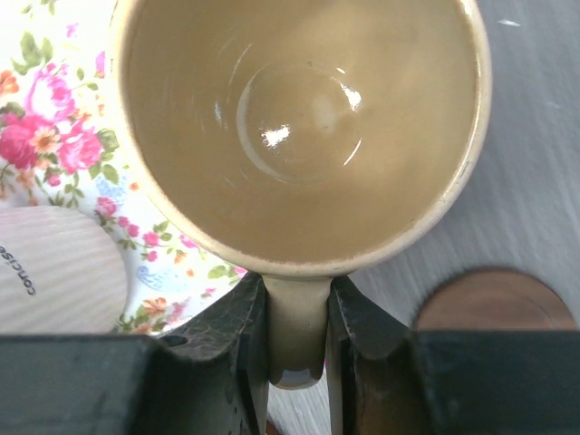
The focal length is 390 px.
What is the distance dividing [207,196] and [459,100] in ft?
0.238

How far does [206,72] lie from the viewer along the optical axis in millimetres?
124

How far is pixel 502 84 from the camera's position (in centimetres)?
20.2

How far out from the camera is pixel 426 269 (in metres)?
0.214

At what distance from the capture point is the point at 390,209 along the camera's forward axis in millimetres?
109

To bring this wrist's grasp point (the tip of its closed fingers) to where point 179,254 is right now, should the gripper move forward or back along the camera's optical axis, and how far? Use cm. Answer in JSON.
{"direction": "forward", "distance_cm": 7.7}

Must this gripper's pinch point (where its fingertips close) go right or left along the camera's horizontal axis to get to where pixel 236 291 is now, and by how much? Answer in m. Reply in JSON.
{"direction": "left", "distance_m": 0.018}

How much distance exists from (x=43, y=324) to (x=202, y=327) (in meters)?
0.109

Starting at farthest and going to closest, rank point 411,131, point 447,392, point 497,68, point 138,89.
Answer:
point 497,68 > point 411,131 > point 138,89 > point 447,392

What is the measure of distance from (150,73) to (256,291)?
0.063m

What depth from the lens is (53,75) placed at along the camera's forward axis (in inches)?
8.87

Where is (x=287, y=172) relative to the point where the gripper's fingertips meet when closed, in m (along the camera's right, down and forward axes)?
(-0.004, -0.037, -0.002)

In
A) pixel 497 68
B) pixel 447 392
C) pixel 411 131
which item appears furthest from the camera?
pixel 497 68

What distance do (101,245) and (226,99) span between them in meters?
0.122

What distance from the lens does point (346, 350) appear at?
0.074 meters

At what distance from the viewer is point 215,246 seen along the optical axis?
9.6cm

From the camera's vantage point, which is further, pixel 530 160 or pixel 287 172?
pixel 530 160

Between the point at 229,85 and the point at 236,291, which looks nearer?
the point at 236,291

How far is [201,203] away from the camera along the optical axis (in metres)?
0.107

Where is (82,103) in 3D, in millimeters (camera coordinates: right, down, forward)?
(-117, -64, 224)

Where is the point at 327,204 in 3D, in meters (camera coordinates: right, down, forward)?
(0.013, -0.004, 0.131)

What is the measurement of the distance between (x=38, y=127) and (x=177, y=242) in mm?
103

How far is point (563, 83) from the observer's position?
19.8cm

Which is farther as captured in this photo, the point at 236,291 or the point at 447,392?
the point at 236,291

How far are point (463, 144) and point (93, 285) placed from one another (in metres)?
0.176

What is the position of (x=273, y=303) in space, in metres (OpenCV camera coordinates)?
(-0.005, 0.025, 0.116)

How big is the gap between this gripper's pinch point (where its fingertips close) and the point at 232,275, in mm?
84
